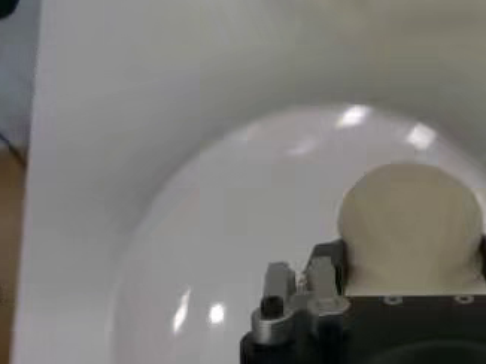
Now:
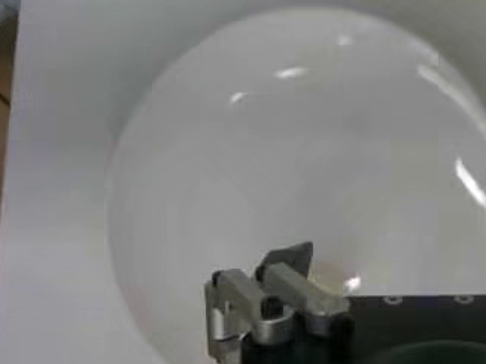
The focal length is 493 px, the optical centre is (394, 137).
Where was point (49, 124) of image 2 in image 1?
[57, 244]
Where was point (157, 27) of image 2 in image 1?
[156, 139]
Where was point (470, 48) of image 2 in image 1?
[475, 126]
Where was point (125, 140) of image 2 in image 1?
[127, 258]
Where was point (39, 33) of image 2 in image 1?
[46, 156]
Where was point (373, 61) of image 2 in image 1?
[372, 153]
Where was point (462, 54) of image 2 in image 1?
[467, 133]
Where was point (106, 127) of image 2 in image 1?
[111, 242]
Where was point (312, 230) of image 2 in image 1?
hidden
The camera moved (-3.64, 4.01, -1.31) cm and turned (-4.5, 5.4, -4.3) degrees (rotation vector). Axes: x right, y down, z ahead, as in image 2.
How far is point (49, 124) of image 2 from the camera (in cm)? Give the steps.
Match in image 1: (57, 244)
Lens distortion: small
Without the rotation = (57, 244) rotated by (4.5, -5.4, 4.3) degrees = (-17, 182)
Parallax in x = -17 - 49 = -66 px
Pixels from centre = -17 - 394 = -411 px
Depth = (focal length * move right - pixels from centre * move ahead) / parallax = (493 * (-3.64) - (-411) * (-1.31)) / (-66) = (-1794.52 - 538.41) / (-66) = -2332.93 / (-66) = 35.3 cm
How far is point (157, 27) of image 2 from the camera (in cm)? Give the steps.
Match in image 1: (156, 139)
Lens distortion: small
Without the rotation = (156, 139) rotated by (4.5, -5.4, 4.3) degrees = (97, 79)
Parallax in x = 97 - 157 = -60 px
Pixels from centre = 97 - 394 = -297 px
Depth = (focal length * move right - pixels from centre * move ahead) / parallax = (493 * (-3.64) - (-297) * (-1.31)) / (-60) = (-1794.52 - 389.07) / (-60) = -2183.59 / (-60) = 36.4 cm
